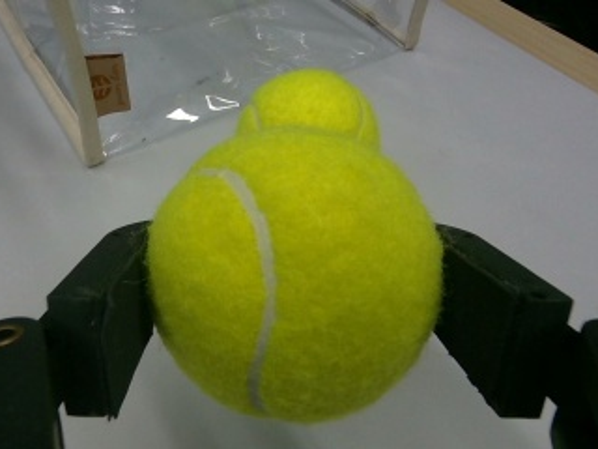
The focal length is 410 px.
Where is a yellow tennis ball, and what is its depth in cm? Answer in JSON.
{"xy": [294, 253], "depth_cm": 5.6}
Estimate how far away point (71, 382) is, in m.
0.065
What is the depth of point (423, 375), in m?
0.165
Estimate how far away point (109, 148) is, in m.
0.228
